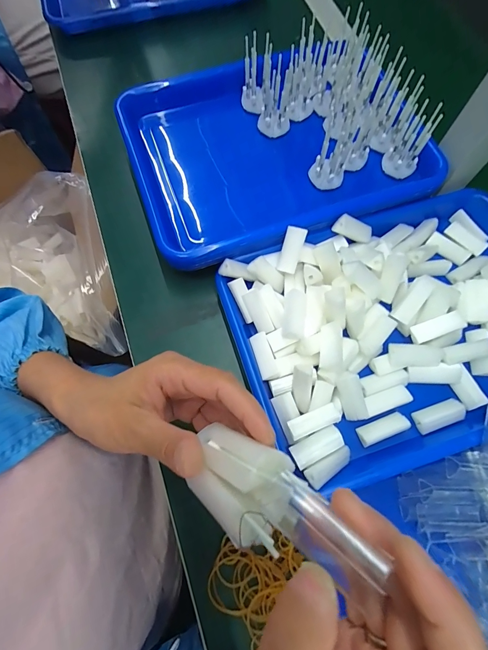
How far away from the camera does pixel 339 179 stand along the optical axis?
373 millimetres

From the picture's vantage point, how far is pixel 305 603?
0.112m

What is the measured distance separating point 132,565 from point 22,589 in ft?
0.389

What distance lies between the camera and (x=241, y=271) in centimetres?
33.5

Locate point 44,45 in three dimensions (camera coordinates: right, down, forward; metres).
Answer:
(-0.465, -0.651, 0.758)

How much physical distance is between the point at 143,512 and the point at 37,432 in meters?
0.156

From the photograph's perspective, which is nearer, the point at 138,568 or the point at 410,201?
the point at 138,568

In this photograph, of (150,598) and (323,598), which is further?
(150,598)

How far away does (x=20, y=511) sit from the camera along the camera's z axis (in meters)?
0.191

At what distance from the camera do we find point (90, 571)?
0.214 metres

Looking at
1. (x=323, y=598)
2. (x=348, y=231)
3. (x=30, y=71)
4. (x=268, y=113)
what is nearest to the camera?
(x=323, y=598)

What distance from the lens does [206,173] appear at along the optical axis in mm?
393

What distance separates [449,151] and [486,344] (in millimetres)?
227

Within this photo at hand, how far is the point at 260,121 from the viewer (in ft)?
1.314

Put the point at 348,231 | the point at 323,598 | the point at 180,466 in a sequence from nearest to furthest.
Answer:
the point at 323,598
the point at 180,466
the point at 348,231

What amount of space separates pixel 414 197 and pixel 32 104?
2.999 ft

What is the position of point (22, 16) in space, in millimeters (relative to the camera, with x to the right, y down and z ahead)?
(-479, -668, 704)

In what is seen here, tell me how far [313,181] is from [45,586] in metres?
0.417

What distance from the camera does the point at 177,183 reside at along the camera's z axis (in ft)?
1.256

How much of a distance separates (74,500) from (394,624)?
201 millimetres

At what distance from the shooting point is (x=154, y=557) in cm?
31.5

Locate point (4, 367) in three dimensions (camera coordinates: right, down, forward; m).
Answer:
(-0.192, 0.034, 0.262)

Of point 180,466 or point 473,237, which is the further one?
point 473,237
